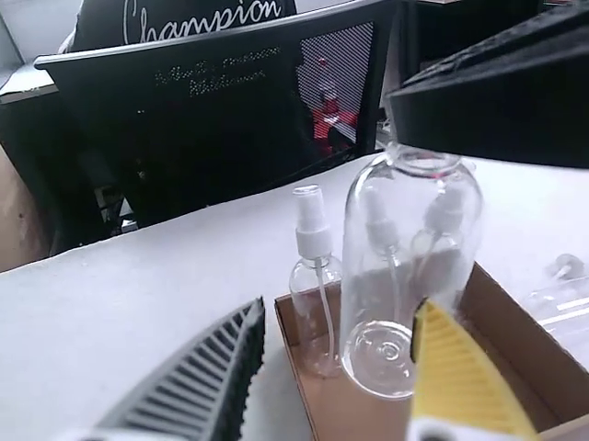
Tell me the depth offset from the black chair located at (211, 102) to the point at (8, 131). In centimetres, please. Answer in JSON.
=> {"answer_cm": 76.1}
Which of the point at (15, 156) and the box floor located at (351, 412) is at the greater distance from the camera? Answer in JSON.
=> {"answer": "point at (15, 156)"}
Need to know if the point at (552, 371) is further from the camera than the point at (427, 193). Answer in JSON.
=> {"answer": true}
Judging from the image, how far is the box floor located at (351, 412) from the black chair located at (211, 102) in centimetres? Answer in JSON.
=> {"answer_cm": 45.5}
